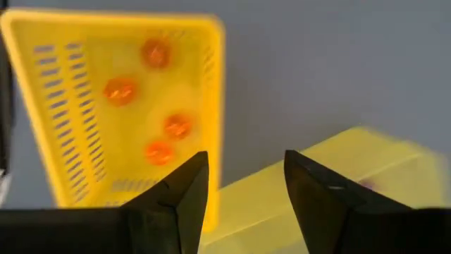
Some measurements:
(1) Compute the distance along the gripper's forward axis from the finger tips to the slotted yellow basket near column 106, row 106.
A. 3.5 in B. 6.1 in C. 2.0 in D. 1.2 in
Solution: A
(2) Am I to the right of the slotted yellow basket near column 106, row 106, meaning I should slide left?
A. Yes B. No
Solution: A
